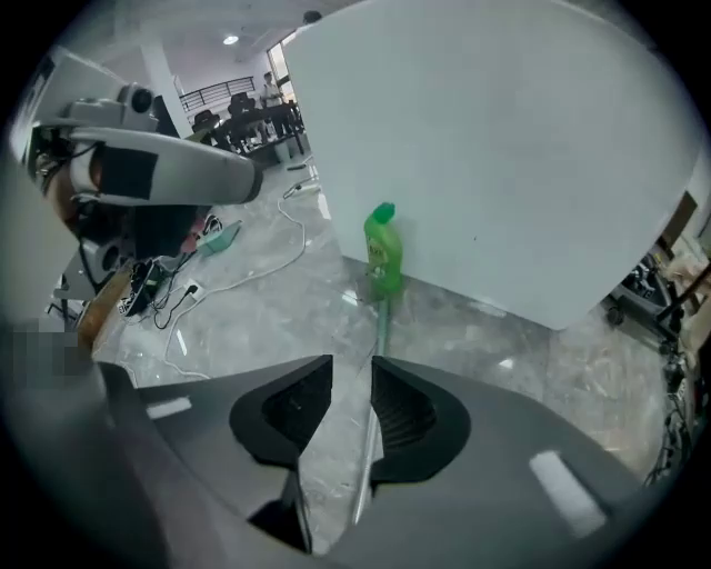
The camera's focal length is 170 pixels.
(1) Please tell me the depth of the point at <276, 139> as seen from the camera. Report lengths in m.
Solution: 1.66
